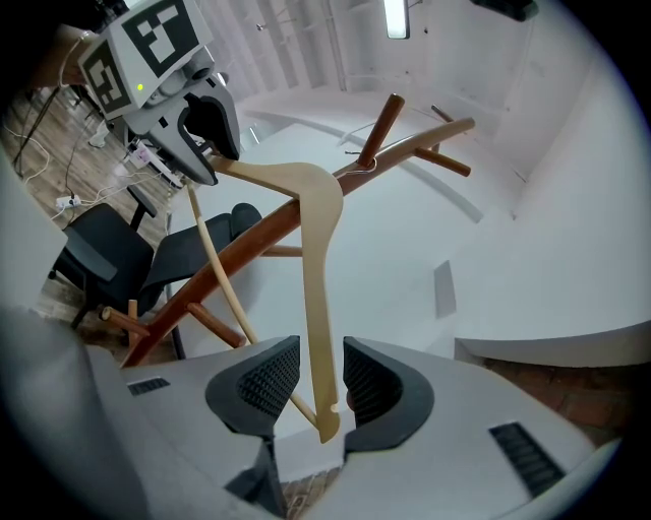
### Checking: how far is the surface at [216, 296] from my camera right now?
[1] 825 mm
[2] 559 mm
[1] 825 mm

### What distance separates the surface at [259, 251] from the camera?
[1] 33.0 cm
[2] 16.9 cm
[2] 16.9 cm

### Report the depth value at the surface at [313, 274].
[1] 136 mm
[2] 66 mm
[1] 136 mm

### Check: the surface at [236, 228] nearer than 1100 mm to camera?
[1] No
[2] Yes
[2] Yes

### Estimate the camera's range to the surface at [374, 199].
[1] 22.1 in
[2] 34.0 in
[2] 34.0 in

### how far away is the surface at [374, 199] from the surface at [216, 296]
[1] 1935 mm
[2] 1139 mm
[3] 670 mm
[2] 1139 mm

